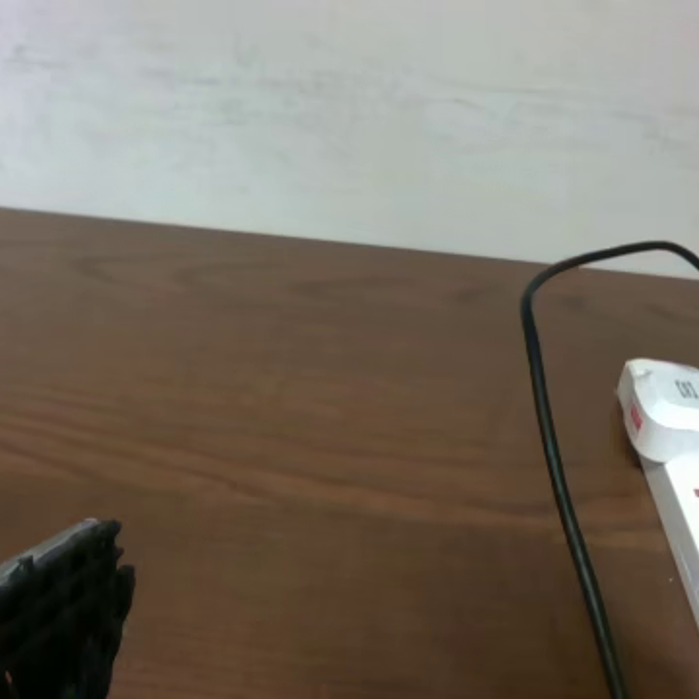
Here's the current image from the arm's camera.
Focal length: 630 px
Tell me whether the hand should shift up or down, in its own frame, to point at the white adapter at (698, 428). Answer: down
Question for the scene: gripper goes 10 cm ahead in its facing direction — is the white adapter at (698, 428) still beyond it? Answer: yes
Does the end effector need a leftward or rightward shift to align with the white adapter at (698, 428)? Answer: right
